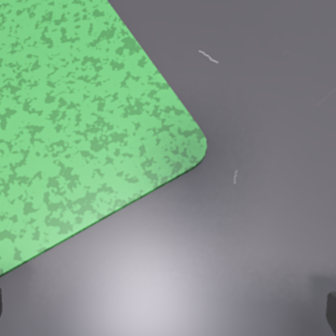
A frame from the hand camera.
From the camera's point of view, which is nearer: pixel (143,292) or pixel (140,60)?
Between pixel (143,292) and pixel (140,60), the one more in the foreground is pixel (143,292).
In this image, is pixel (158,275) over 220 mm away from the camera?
no
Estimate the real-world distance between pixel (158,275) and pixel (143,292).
The distance of pixel (158,275) from pixel (143,292) is about 9 mm.
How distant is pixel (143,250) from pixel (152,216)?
A straight line from pixel (152,216) to pixel (143,250) would be 15 mm long.
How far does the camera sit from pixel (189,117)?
Along the camera's viewing axis, pixel (189,117) is 191 mm out.
